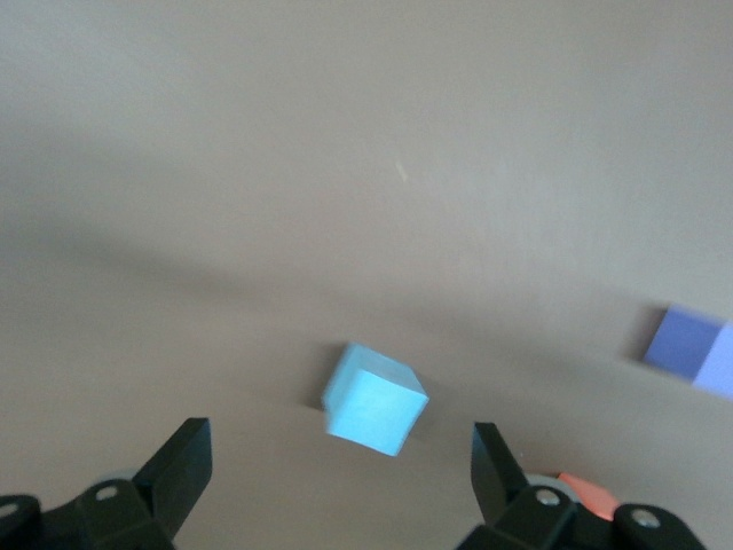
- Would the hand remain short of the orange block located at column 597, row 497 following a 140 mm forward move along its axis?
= Yes
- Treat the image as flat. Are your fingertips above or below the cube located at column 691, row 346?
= Below
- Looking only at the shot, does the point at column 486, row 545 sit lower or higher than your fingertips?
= Lower
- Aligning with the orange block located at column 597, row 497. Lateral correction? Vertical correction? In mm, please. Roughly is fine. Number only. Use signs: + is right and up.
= (+237, -179)
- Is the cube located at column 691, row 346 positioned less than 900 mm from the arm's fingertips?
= Yes
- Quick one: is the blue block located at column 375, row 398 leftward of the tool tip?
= No
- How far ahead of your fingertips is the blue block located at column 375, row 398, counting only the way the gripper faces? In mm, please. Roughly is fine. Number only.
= 171
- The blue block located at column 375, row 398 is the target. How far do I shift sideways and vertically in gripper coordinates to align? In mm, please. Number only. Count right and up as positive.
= (+14, -43)
